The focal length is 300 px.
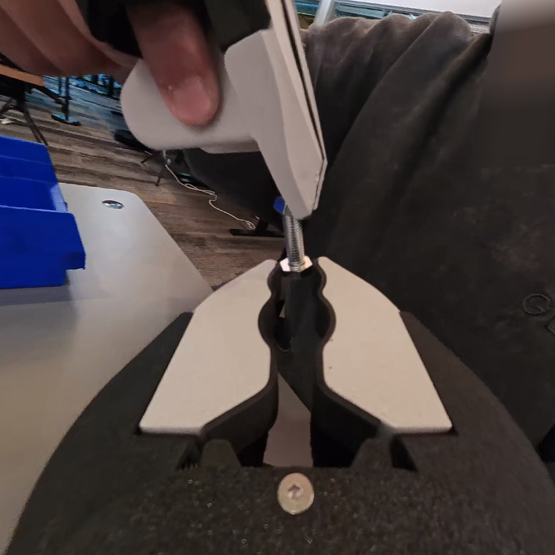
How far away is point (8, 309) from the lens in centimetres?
32.8

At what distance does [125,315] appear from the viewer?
1.223ft

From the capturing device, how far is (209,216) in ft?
8.547

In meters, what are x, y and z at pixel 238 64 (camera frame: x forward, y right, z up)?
(0.083, -0.010, 0.057)

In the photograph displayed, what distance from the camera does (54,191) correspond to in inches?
18.16

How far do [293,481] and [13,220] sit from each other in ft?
1.201

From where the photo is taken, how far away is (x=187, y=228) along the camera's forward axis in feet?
7.465

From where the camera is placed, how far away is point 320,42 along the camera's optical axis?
1.171ft

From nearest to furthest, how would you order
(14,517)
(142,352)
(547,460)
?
1. (142,352)
2. (14,517)
3. (547,460)

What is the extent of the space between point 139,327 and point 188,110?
1.056 feet

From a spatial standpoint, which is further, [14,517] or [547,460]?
[547,460]

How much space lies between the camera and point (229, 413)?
2.57 inches

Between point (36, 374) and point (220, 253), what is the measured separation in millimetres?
1895

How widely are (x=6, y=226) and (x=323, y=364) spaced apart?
35.7 cm

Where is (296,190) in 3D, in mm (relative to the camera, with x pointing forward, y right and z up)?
(104, 7, 30)

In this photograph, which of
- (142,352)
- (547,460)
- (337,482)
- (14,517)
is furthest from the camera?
(547,460)

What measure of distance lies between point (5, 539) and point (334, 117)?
0.461m

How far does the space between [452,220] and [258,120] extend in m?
0.268

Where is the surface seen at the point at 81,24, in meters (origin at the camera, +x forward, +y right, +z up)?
(0.100, -0.060, 0.078)

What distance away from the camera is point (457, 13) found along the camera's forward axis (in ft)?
9.925

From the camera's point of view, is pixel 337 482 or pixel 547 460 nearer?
pixel 337 482

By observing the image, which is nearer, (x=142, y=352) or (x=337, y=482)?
(x=337, y=482)

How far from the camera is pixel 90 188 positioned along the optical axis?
0.627m
